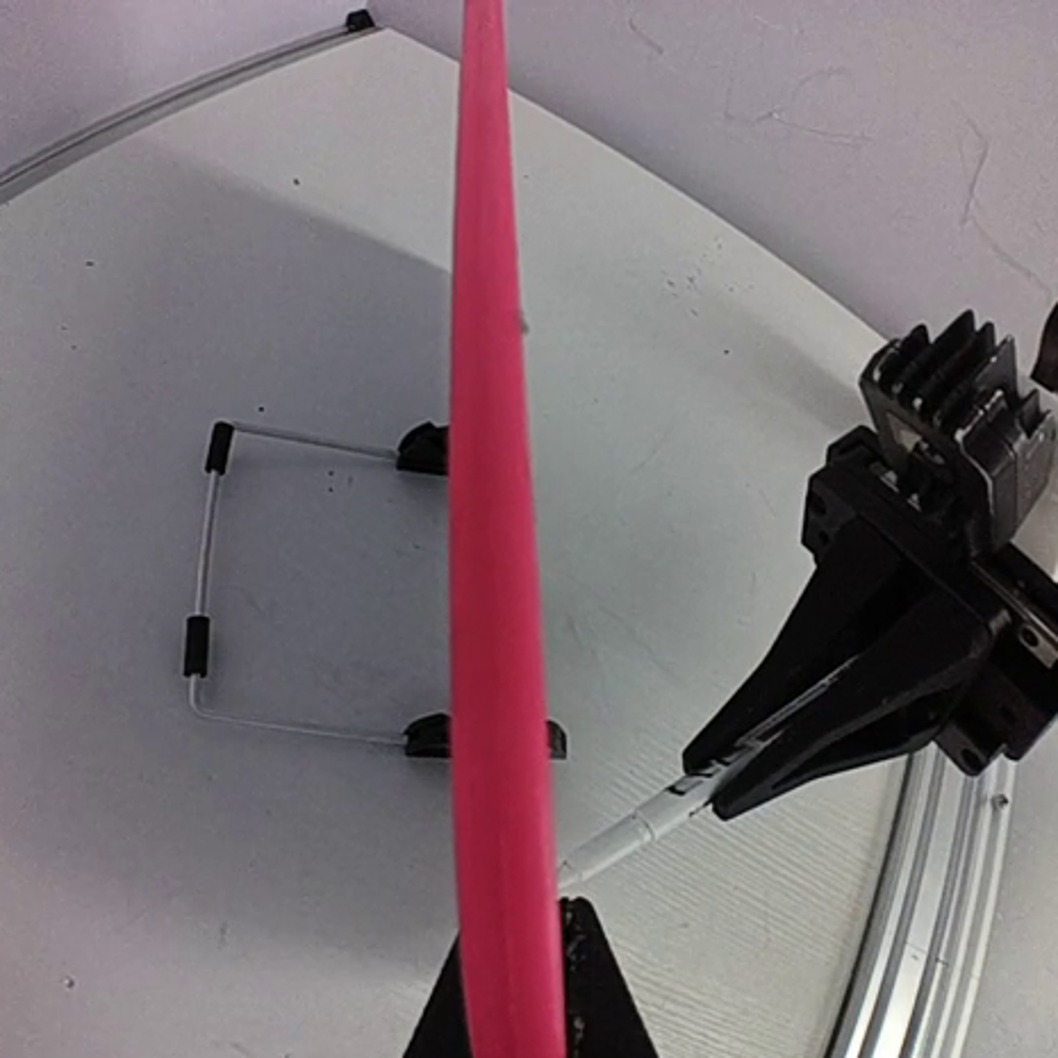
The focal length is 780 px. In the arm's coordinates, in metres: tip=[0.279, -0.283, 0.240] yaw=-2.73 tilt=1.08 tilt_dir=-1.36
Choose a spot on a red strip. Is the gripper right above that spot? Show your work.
Red strip: pixel (499, 695)
Going straight down, the gripper lands at: (337, 966)
Gap right in the image ≈ -0.023 m (as if seen from straight overhead; perspective puts the point's pixel right of the landing spot)
Gap up in the image ≈ 0.011 m
Image right, in the arm's axes = (cos(yaw), sin(yaw)) = (cos(-2.73), sin(-2.73)) = (-0.916, -0.400)
Image up, in the arm's axes = (-sin(yaw), cos(yaw)) = (0.400, -0.916)
Move = gap right × image right + gap up × image up = -0.023 × (-0.916, -0.400) + 0.011 × (0.400, -0.916) = (0.025, -0.001) m
New position = tip + move = (0.279, -0.283) + (0.025, -0.001) = (0.304, -0.284) m
Length of the move = √(0.025² + (-0.001)²) = 0.025 m
Lined up (within 0.02 m)? 0.025 ≥ 0.02, so no
